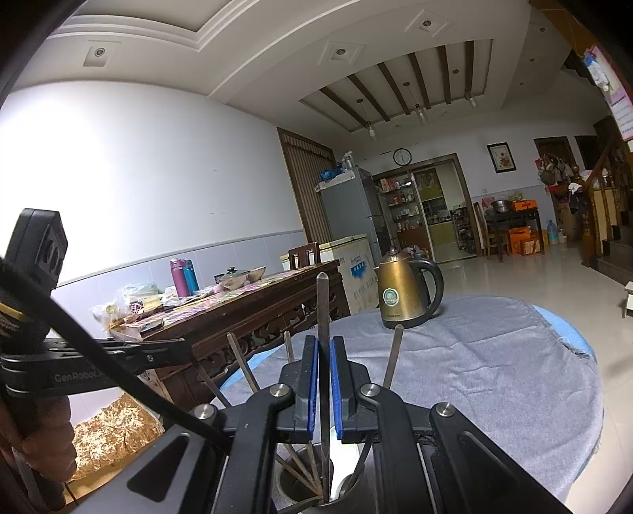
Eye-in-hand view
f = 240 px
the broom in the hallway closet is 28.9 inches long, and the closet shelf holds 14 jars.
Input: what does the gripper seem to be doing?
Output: handling a chopstick at the utensil holder
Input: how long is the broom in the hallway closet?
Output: the broom is 28.9 inches long.
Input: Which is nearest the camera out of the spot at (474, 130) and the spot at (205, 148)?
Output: The spot at (205, 148), by the look of it.
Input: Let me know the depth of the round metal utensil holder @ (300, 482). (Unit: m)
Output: Depth: 0.17 meters.
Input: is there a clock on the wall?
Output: yes, above the doorway
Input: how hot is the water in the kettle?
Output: can't tell from a photo
